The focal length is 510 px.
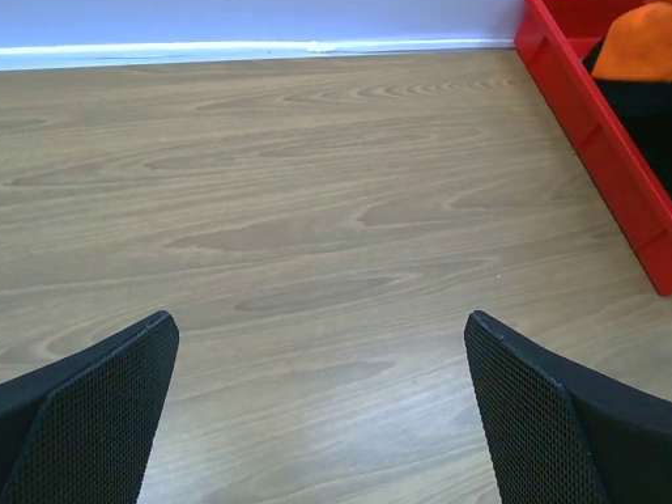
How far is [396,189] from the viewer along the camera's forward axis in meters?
0.556

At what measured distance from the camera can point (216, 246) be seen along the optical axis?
0.481m

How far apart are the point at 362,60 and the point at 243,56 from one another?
0.485ft

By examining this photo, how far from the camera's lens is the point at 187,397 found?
1.350 ft

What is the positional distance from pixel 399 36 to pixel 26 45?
1.440 feet

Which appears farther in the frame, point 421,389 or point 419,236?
point 419,236

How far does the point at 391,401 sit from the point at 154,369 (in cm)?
34.0

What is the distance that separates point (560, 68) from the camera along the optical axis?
0.633 meters

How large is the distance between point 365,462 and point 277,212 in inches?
9.71

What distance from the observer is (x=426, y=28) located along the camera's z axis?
67.7 centimetres

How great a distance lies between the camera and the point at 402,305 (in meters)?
0.490

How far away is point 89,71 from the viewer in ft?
1.813

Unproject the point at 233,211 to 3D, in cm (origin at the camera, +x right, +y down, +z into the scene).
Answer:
(-10.0, -4.0, 50.3)

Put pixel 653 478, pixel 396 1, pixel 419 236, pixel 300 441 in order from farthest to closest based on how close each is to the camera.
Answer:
pixel 396 1, pixel 419 236, pixel 300 441, pixel 653 478

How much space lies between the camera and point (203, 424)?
40.4 cm

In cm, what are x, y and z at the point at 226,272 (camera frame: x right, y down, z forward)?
(-10.0, 1.9, 47.0)

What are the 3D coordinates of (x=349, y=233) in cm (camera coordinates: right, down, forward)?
(1.4, -1.8, 51.7)

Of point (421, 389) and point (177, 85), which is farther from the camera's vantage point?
point (177, 85)

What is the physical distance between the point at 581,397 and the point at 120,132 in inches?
20.84

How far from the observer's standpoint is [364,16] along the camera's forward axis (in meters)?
0.637

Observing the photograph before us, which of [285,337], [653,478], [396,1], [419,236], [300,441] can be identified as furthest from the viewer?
[396,1]

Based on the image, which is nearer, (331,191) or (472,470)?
(472,470)

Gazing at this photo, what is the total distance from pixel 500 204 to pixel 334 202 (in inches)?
7.55
